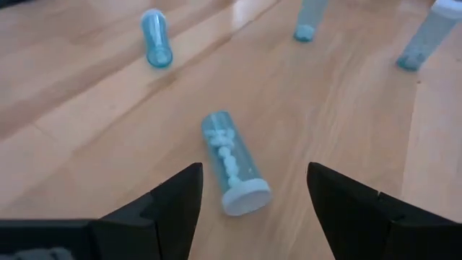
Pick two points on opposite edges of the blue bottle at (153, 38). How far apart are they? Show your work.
True size: about 2.0 cm
Edges: (145, 40), (167, 36)
Apparent size = sqrt((167 - 145)^2 + (40 - 36)^2) = 22 px
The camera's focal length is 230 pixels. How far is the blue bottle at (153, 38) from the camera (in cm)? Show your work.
Depth = focal length * true size / apparent size = 230 * 2.0 / 22 = 20.9 cm
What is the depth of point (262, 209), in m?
0.13
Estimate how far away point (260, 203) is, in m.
0.12
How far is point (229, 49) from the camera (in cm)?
24.1
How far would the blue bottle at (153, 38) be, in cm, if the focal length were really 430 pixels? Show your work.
Depth = focal length * true size / apparent size = 430 * 2.0 / 22 = 39.1 cm
